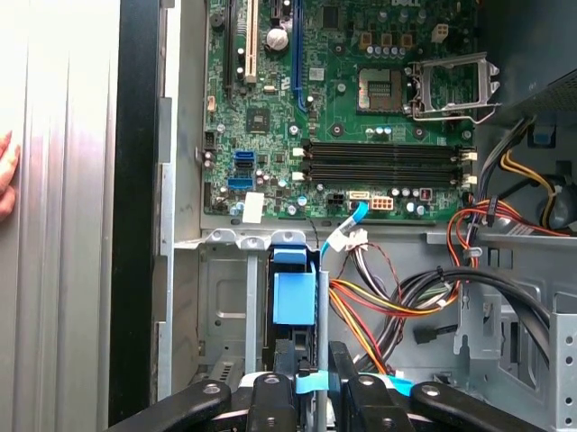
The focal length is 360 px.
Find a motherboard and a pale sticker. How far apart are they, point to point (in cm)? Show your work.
Motherboard: at (325, 121), depth ~ 32.5 cm
Pale sticker: at (255, 198), depth ~ 26.6 cm
Difference across the image ~ 9.5 cm
Depth difference = 32.5 - 26.6 = 5.9 cm
Total distance = sqrt(difference across the image**2 + depth difference**2) = sqrt(9.5**2 + 5.9**2) = 11.2 cm
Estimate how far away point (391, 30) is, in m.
0.326
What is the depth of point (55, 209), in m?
0.341
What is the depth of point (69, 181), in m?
0.342
